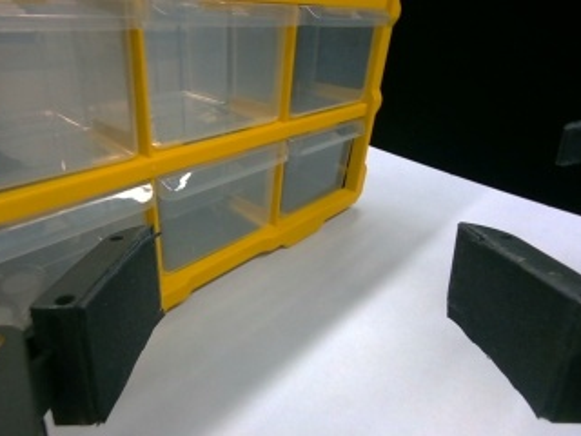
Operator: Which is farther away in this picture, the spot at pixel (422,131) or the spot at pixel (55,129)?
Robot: The spot at pixel (422,131).
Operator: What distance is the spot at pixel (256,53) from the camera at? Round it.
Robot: 27 centimeters.
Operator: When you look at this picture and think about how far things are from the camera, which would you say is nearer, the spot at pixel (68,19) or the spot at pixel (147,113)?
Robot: The spot at pixel (68,19).
